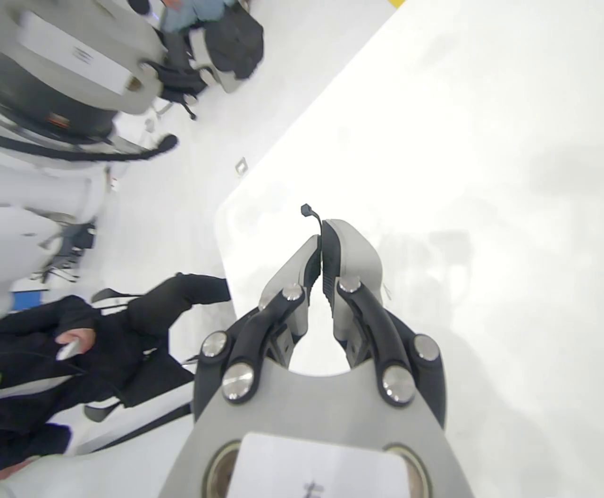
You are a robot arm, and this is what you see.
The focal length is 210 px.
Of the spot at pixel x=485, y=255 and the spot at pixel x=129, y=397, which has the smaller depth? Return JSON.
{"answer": "spot at pixel x=485, y=255"}

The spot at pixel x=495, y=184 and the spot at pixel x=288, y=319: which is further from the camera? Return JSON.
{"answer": "spot at pixel x=495, y=184"}

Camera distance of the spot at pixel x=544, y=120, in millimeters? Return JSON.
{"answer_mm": 189}

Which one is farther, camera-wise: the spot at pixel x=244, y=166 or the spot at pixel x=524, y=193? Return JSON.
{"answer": "spot at pixel x=244, y=166"}

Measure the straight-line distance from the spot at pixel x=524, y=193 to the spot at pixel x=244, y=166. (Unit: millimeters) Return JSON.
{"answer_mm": 1592}

